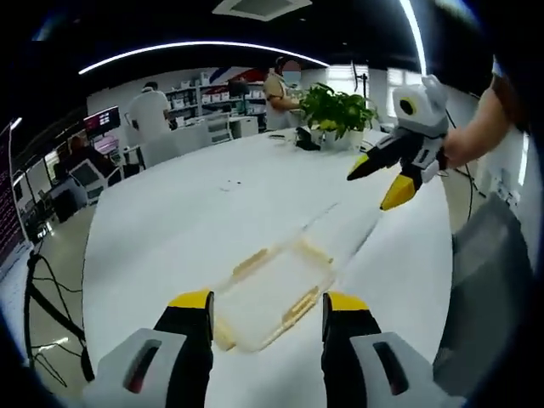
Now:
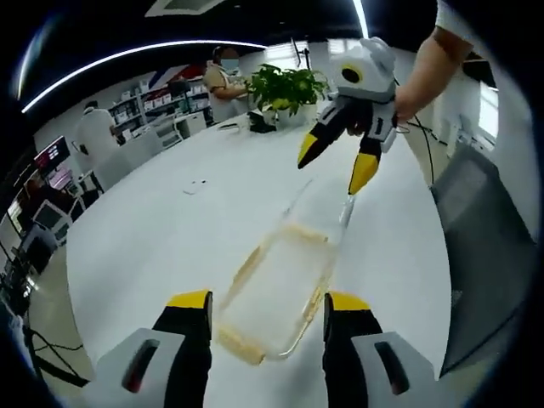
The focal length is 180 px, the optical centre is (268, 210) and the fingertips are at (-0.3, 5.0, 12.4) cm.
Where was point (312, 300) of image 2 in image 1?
[293, 309]
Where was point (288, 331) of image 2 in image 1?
[265, 329]
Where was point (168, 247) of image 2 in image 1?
[190, 233]
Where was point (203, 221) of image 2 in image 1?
[228, 217]
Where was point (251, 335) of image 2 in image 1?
[231, 324]
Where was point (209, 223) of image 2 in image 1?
[232, 221]
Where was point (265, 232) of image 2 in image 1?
[276, 241]
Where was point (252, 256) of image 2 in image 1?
[258, 255]
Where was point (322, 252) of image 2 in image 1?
[323, 270]
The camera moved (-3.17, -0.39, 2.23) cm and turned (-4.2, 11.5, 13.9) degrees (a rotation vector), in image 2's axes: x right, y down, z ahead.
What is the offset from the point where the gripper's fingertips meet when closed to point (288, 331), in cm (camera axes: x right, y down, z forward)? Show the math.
Match in image 1: (265, 329)
Lens distortion: significant, but it mostly cancels in the depth
Corrected for the turn = (265, 329) rotated by (4.2, -11.5, -13.9) degrees = (256, 313)
Parallax in x = 256 − 288 = -32 px
Pixels from centre = 256 − 268 = -12 px
Depth = (focal length × move right − pixels from centre × move ahead) / parallax = (180 × (-3.17) − (-12) × 2.23) / (-32) = (-570.6 − (-26.76)) / (-32) = -543.84 / (-32) = 17.0 cm
Right of the camera ≈ 2.2 cm
Down from the camera ≈ 13.6 cm
From the fingertips = (right, down, depth) − fingertips = (2.2, 13.6, 17.0) − (-0.3, 5.0, 12.4) = (2.5, 8.6, 4.6) cm
Is that point where the fingertips would close? no
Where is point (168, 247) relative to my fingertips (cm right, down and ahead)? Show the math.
Match in image 1: (190, 233)
Lens distortion: too large to triangulate
Estimated depth ≈ 29.7 cm
Right of the camera ≈ -18.9 cm
Down from the camera ≈ 7.0 cm
From the fingertips = (right, down, depth) − fingertips = (-18.9, 7.0, 29.7) − (-0.3, 5.0, 12.4) = (-18.6, 2.0, 17.3) cm
Is that point where the fingertips would close? no
